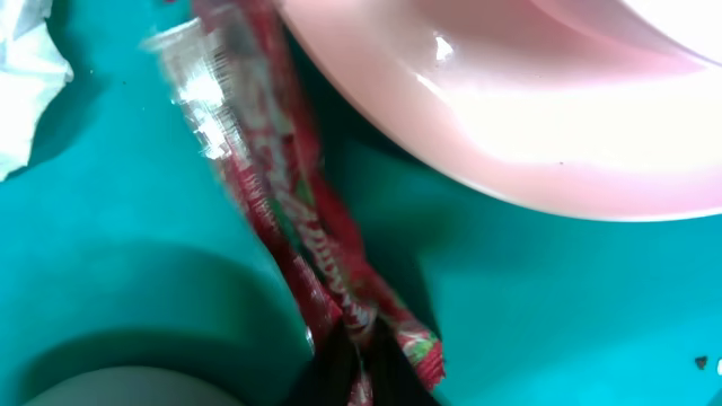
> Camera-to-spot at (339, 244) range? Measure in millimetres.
106
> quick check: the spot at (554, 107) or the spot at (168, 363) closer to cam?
spot at (554, 107)
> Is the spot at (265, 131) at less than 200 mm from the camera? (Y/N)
Y
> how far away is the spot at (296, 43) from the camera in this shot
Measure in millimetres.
95
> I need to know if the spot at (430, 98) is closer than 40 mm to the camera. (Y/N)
N
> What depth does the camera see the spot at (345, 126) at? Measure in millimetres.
104
